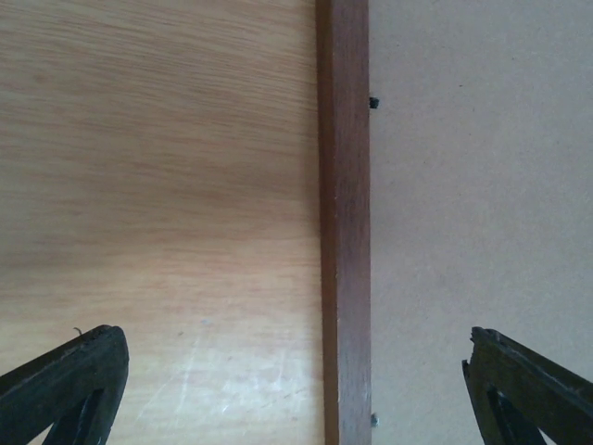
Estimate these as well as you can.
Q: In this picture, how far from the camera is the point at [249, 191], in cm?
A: 14.0 cm.
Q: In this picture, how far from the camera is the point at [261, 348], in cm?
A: 14.7 cm.
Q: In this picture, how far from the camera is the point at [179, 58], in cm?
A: 12.7 cm.
